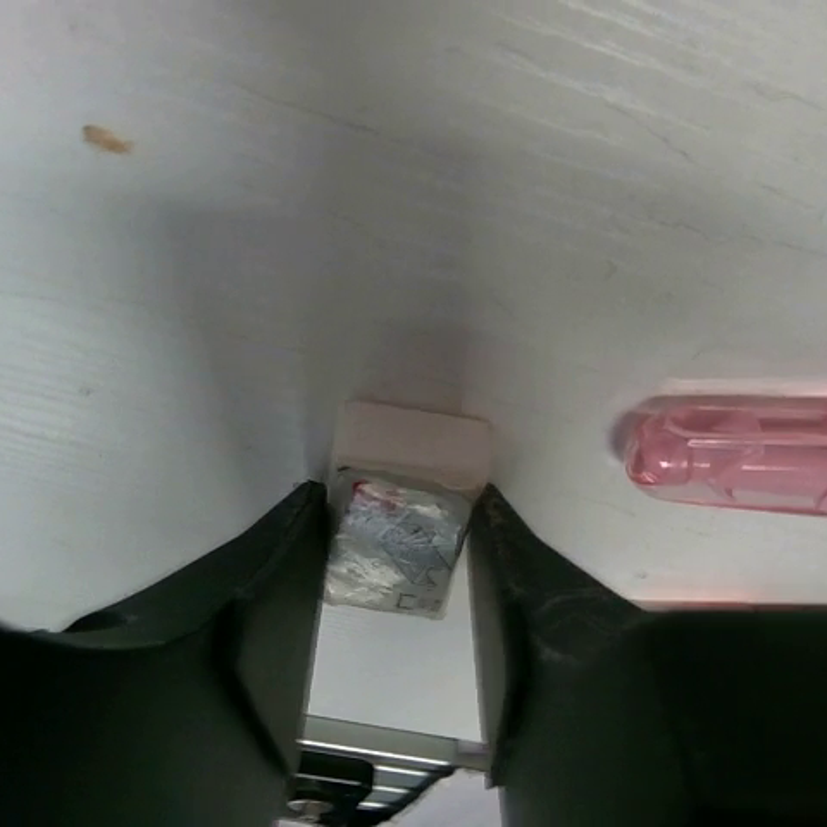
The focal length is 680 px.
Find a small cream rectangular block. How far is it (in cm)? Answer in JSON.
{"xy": [409, 452], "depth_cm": 12.8}
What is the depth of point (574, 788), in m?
0.065
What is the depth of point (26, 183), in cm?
10.1
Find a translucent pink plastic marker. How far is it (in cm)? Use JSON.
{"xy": [814, 455], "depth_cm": 12.1}
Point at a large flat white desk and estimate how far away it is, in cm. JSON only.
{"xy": [400, 207], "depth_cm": 10.1}
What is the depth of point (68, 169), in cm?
9.9
